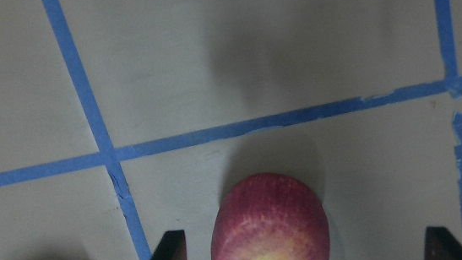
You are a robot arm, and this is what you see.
How do I get my jaws over to the red apple at (x=271, y=241)? Need all three directions. Answer in a sentence. That's 1.3 centimetres to the left, 3.0 centimetres down and 5.6 centimetres forward.
